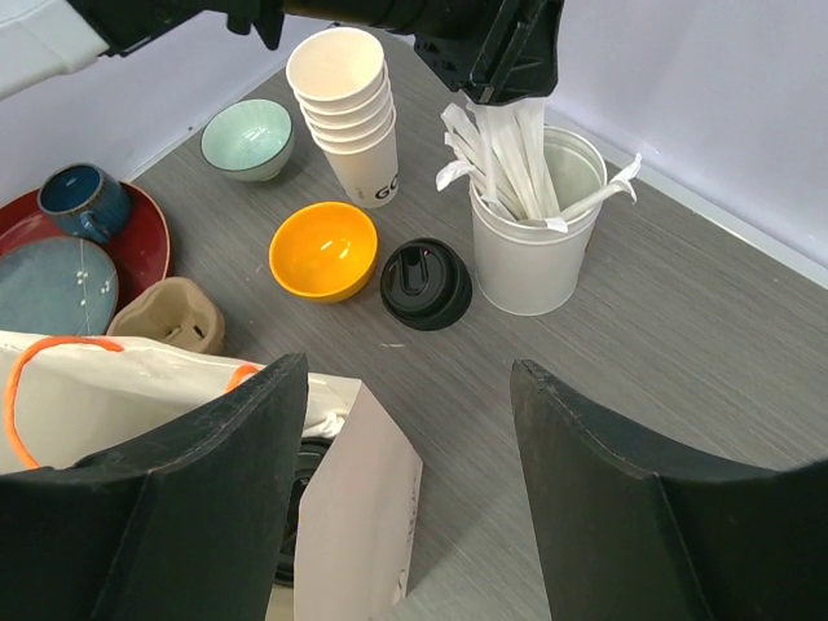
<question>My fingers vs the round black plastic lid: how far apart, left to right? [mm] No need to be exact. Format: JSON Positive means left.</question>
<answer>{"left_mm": -13}</answer>
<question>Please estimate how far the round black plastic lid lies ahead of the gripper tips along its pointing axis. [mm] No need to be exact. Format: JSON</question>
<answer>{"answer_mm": 254}</answer>
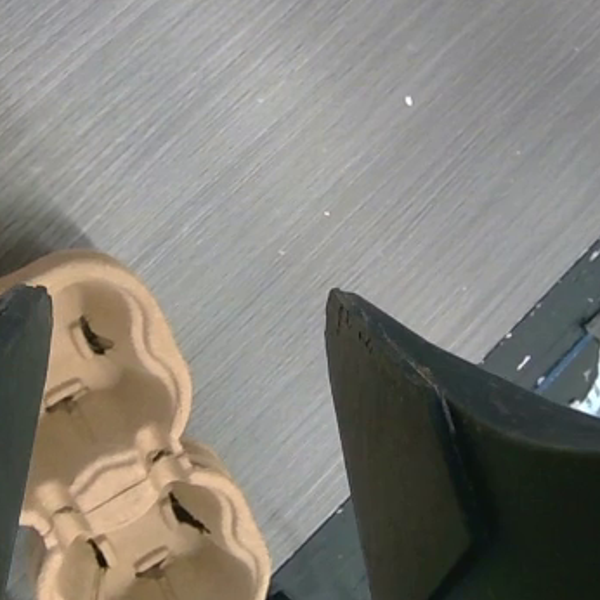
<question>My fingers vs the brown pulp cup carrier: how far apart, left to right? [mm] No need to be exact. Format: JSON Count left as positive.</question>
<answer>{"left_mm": 10}</answer>
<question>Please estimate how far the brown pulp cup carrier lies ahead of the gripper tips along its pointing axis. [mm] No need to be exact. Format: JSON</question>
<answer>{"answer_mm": 24}</answer>
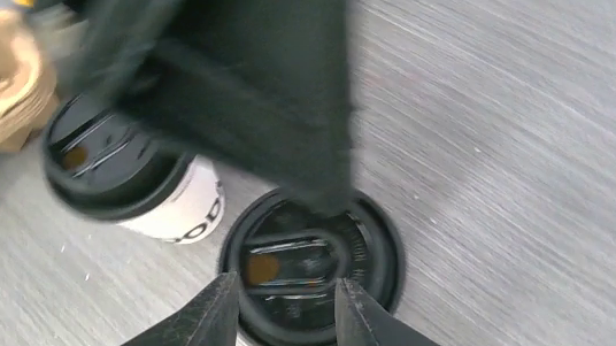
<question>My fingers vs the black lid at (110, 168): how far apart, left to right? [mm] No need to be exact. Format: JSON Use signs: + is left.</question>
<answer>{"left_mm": 92}</answer>
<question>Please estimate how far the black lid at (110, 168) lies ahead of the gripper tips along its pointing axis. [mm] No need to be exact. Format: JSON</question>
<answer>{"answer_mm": 93}</answer>
